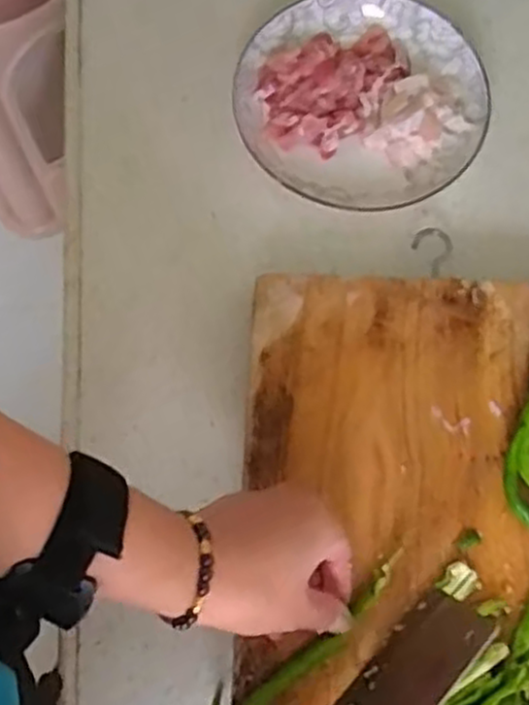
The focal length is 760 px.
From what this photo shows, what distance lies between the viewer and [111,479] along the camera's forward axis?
333mm

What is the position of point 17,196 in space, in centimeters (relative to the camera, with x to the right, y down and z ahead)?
(-41.4, -26.1, 127.1)

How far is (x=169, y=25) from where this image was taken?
1.965ft

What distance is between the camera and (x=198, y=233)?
1.791 feet

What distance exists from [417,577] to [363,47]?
14.82 inches

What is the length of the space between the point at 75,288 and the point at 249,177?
5.89 inches

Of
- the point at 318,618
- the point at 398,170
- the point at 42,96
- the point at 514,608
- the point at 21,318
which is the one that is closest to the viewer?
the point at 318,618

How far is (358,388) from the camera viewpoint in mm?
473

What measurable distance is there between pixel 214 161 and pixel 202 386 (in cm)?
17.1

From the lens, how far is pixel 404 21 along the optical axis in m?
0.565

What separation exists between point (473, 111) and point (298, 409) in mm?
257

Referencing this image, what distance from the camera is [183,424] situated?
0.495m

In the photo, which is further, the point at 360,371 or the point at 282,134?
the point at 282,134

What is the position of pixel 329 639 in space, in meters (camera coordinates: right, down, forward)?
(0.036, 0.161, 0.425)

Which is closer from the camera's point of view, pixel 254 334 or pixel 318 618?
pixel 318 618

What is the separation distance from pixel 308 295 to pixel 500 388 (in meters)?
0.133

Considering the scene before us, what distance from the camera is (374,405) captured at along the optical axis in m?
0.469

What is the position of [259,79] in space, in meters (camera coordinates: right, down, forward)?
(-0.004, -0.197, 0.547)

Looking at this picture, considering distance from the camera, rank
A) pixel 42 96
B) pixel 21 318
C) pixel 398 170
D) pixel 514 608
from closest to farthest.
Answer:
pixel 514 608 < pixel 398 170 < pixel 42 96 < pixel 21 318

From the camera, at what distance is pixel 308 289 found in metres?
0.489

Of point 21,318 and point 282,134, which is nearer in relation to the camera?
point 282,134

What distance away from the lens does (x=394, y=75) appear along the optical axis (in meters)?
0.550

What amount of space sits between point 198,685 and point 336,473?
0.152 m
